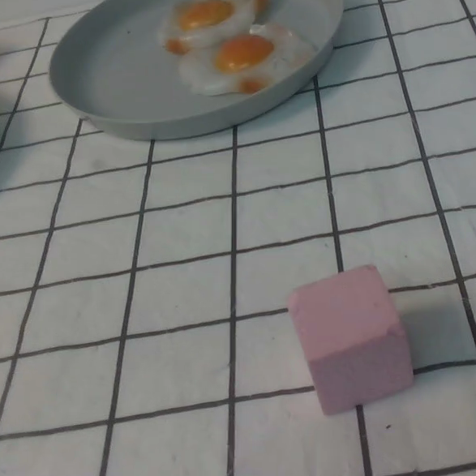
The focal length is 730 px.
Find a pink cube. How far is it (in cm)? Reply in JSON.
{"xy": [355, 338], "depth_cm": 24.6}
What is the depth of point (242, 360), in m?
0.295
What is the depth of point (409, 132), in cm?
37.4
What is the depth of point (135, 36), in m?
0.498
